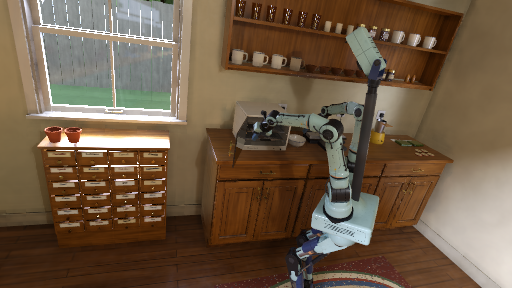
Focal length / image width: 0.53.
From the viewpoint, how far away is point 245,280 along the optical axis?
1.997 meters

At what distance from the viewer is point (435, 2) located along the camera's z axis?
7.624 ft

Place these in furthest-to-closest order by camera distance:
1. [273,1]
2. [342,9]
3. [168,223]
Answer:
[168,223] → [342,9] → [273,1]

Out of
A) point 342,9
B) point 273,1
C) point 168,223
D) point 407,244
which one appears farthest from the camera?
point 407,244

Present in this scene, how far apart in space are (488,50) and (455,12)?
42.4 cm

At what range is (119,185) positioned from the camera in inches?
75.14

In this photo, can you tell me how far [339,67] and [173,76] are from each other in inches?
52.68

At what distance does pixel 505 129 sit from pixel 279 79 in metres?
1.790

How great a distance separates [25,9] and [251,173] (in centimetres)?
165.7

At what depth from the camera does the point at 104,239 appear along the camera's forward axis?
2081mm

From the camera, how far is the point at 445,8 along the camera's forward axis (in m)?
2.375

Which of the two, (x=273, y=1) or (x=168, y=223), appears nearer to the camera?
(x=273, y=1)

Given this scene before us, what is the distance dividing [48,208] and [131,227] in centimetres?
69.2

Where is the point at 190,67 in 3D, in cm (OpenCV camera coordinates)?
(-47.0, -54.9, 200.0)

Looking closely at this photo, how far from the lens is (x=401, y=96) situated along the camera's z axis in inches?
104.43

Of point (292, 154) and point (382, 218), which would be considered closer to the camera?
point (292, 154)

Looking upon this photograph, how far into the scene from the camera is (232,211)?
6.602ft

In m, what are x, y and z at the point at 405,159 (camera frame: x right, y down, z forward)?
(1.215, 0.126, 2.265)

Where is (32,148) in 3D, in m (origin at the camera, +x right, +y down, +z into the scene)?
(-1.555, 0.031, 1.939)

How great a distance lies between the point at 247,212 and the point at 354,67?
58.83 inches

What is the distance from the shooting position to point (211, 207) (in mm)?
2027

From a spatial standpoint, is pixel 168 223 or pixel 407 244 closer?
pixel 168 223

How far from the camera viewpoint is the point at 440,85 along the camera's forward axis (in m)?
2.669
